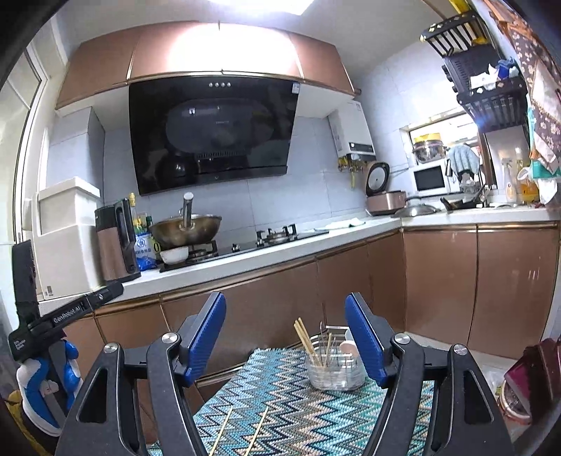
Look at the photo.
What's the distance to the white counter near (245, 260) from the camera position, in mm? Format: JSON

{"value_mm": 677}

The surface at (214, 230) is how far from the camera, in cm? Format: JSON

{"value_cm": 86.8}

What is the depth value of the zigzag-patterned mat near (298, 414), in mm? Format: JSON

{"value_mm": 377}

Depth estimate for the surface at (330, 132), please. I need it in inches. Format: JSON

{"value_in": 61.2}

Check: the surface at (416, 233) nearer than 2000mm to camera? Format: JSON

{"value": true}

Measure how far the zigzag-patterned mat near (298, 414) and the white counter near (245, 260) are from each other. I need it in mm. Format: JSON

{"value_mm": 477}

